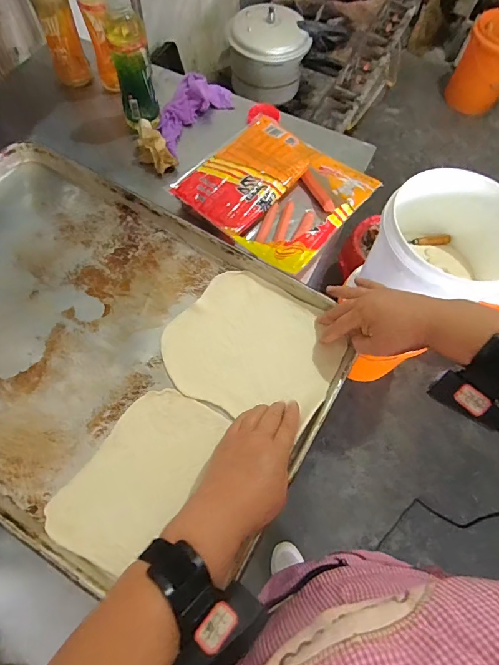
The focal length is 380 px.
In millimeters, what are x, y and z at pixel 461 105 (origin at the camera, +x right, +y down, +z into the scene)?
(1107, -1185, 2004)

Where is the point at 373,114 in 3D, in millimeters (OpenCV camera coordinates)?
(677, -1186, 2086)

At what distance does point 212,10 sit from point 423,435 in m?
1.701

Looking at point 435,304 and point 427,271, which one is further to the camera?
point 427,271

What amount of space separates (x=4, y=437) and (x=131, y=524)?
178mm

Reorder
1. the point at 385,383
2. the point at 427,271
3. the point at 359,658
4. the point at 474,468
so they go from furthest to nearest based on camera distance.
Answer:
the point at 385,383 > the point at 474,468 > the point at 427,271 > the point at 359,658

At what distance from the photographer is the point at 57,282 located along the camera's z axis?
20.42 inches

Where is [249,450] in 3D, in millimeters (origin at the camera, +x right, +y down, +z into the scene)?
(0, 112, 367)

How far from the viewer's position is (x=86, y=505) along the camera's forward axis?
40.5 centimetres

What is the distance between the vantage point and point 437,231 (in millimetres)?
1037

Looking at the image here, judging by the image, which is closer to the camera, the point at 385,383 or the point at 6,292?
the point at 6,292

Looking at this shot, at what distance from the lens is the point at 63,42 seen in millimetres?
742

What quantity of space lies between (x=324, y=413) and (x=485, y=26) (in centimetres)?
235.1

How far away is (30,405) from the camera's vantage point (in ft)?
1.474

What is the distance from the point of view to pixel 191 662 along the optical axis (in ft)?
0.852

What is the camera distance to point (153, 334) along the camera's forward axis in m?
0.494

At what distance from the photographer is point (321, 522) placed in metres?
1.234

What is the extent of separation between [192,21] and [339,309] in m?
1.407

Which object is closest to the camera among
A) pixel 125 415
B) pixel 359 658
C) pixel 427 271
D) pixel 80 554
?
pixel 359 658

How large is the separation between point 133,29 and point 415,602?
837 mm

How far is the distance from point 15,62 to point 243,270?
81.8 cm

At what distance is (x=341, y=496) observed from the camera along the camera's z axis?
1.268 m

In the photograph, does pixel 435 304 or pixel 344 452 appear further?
pixel 344 452
